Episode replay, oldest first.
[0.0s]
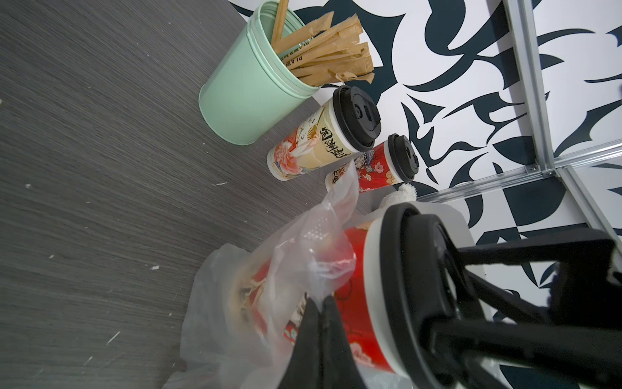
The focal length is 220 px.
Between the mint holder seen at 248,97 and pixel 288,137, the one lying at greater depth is pixel 288,137.
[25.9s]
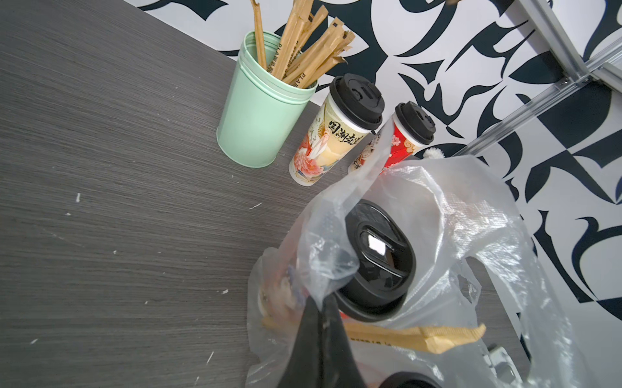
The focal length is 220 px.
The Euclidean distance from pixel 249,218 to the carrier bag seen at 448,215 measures 24.4 cm.
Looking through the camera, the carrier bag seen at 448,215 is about 17.9 cm away.
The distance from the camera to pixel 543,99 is 64.6 cm.
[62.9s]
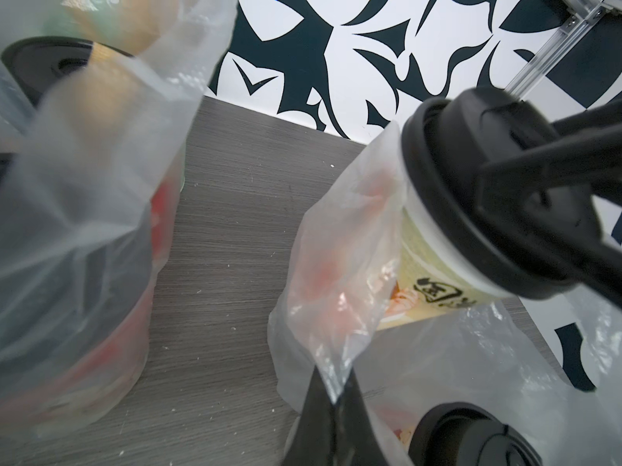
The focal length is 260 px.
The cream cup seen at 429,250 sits 9.4 cm from the camera.
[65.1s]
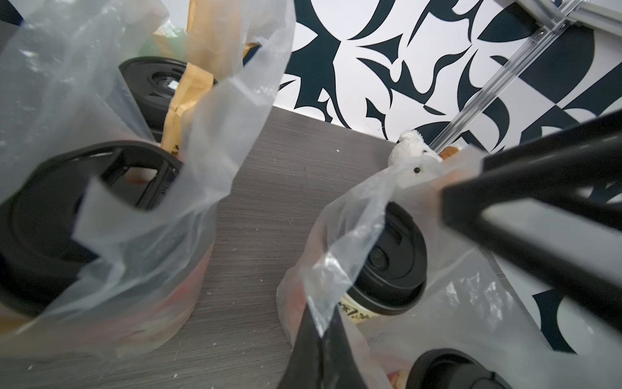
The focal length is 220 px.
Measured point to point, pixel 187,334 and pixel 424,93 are 74.8 cm apart.
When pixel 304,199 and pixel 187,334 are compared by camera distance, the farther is pixel 304,199.
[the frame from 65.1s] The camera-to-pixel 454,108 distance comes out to 71.6 cm.
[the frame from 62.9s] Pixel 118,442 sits 21.3 cm from the camera.
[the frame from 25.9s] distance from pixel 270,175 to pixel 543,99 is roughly 83.3 cm
